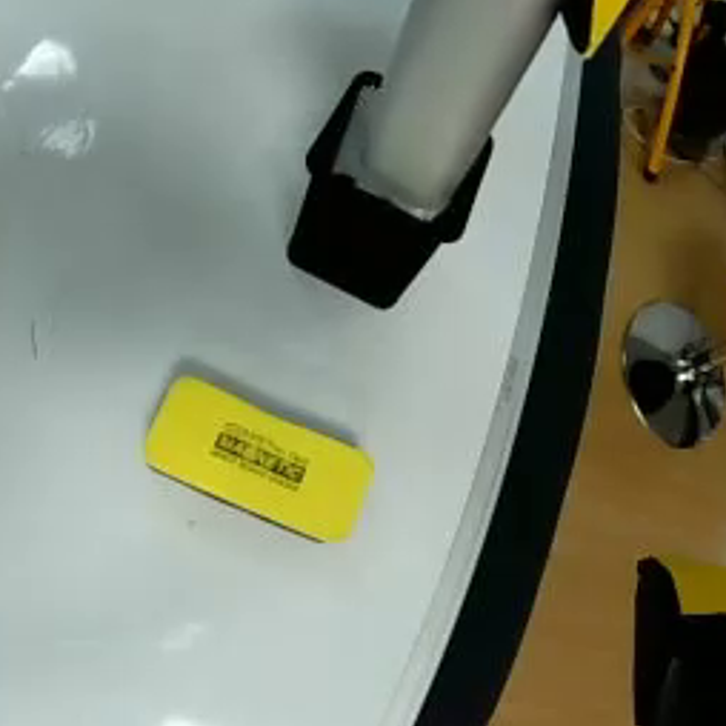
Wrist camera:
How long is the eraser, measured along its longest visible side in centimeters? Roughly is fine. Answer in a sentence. The overall length of the eraser works out to 11 centimeters.
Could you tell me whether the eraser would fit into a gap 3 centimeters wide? no
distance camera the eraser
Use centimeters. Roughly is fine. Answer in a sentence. The eraser lies at roughly 29 centimeters from the camera.
